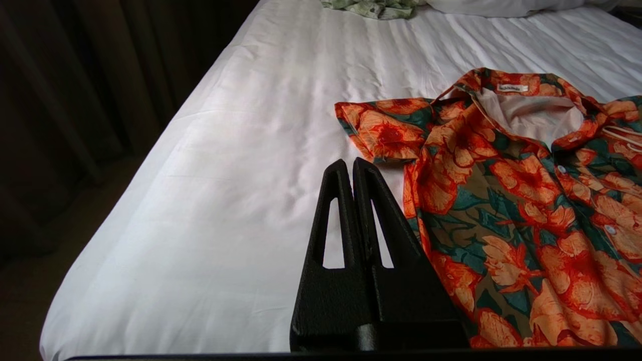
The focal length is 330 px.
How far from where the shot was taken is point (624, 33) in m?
0.869

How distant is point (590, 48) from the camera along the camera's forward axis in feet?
2.631

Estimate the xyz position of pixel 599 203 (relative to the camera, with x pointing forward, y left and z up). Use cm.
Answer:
(41.0, -35.2, -2.4)

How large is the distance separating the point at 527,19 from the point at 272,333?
122.9cm

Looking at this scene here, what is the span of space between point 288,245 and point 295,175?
0.111m

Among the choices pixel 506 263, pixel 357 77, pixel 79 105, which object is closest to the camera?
pixel 506 263

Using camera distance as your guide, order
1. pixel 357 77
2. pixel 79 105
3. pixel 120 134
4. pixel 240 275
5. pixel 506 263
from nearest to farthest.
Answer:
pixel 240 275
pixel 506 263
pixel 357 77
pixel 79 105
pixel 120 134

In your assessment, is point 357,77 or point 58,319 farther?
point 357,77

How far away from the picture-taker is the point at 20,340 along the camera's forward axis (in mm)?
829

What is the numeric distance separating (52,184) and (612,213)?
1.366 meters

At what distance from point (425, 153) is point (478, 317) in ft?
0.709

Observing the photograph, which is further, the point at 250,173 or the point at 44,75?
the point at 44,75

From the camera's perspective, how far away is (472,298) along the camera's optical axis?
315 millimetres

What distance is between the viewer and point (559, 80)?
612 mm

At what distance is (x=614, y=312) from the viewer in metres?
0.303

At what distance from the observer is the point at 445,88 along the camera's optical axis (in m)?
0.662

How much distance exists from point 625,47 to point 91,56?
61.33 inches

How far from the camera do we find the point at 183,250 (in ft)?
0.961

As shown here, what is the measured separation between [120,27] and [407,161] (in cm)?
112.8

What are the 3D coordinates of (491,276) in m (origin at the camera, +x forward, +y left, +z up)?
(0.333, -0.175, -0.094)

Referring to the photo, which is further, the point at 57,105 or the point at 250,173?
the point at 57,105

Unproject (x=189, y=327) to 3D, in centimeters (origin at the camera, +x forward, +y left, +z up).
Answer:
(24.9, 10.2, -11.0)

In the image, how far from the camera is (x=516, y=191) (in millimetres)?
419
